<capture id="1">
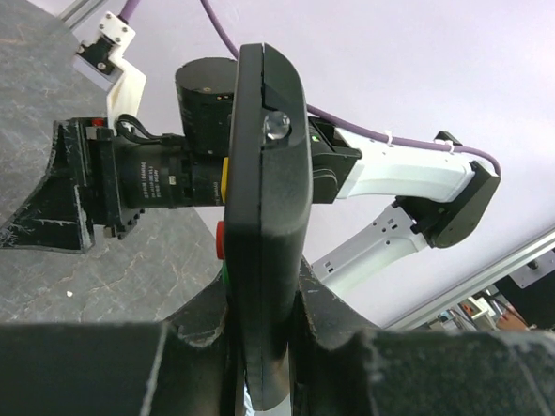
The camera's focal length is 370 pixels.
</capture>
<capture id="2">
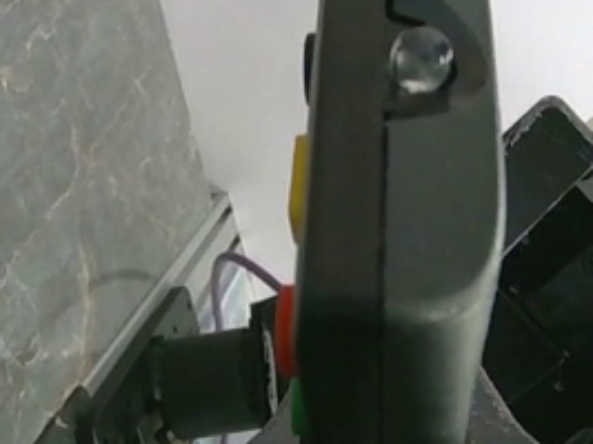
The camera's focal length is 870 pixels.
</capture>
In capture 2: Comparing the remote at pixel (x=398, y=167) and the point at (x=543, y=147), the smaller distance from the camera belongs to the remote at pixel (x=398, y=167).
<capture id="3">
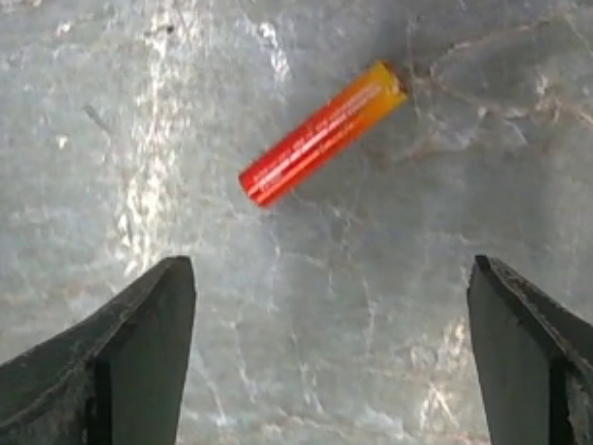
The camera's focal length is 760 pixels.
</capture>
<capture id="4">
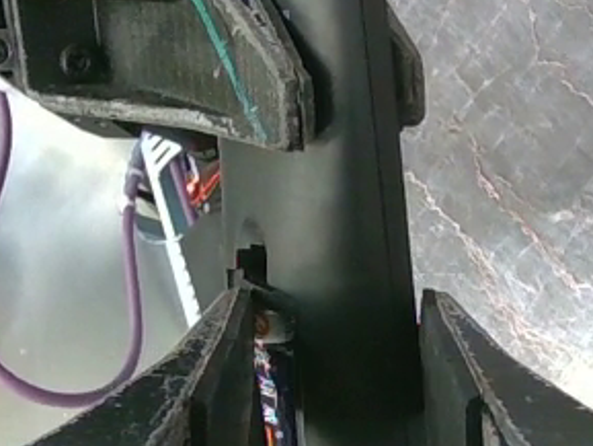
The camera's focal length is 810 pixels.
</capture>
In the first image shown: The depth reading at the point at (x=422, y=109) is 79 cm.
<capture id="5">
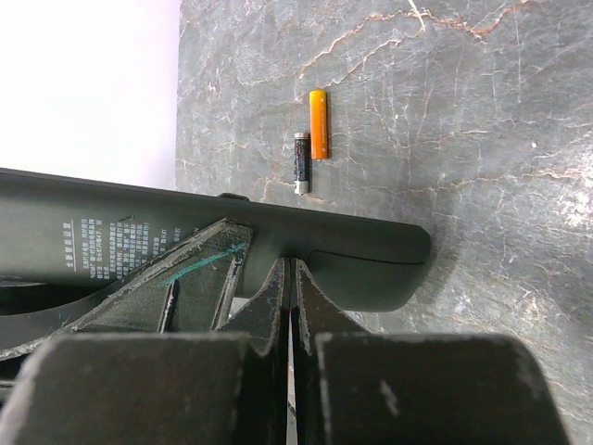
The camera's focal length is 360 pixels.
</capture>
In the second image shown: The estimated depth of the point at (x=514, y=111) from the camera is 76 cm.
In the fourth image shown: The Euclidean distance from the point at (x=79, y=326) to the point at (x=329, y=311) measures 44 cm.
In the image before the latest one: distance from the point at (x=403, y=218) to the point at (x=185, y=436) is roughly 6 cm
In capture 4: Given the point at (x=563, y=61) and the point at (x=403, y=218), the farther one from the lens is the point at (x=563, y=61).
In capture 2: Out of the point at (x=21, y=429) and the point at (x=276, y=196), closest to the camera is the point at (x=21, y=429).
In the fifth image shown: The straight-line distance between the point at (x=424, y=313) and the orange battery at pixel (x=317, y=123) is 13 cm.
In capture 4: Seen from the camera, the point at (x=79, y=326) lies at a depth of 55 cm.
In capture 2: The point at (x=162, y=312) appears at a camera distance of 58 cm.
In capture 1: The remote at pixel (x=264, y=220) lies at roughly 6 cm from the camera.
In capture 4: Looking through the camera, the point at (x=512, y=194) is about 35 cm away.
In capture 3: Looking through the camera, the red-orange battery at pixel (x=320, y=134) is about 17 cm away.
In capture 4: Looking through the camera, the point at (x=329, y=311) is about 13 cm away.
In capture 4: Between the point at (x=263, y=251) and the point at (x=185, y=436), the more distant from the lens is the point at (x=263, y=251).
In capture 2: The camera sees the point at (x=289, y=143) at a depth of 79 cm.
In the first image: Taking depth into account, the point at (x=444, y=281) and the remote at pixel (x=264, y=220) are 87 cm apart.
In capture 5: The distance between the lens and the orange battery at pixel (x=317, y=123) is 23 cm.
